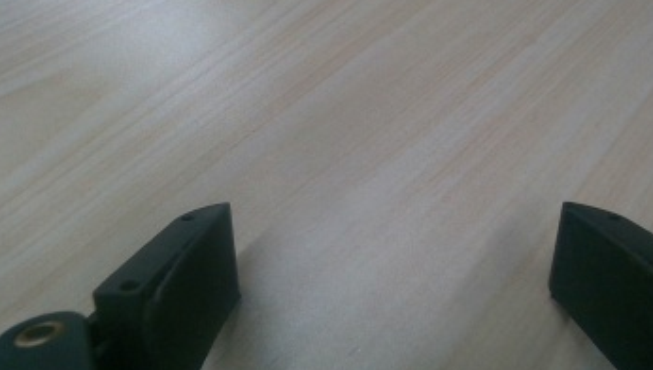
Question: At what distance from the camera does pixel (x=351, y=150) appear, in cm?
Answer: 12.3cm

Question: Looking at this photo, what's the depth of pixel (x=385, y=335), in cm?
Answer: 9.6cm

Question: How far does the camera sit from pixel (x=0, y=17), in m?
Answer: 0.163m

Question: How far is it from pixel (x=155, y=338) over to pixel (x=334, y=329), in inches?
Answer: 1.8in

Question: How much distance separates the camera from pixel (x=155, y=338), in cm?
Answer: 6.2cm

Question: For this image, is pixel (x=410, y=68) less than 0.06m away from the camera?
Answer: no

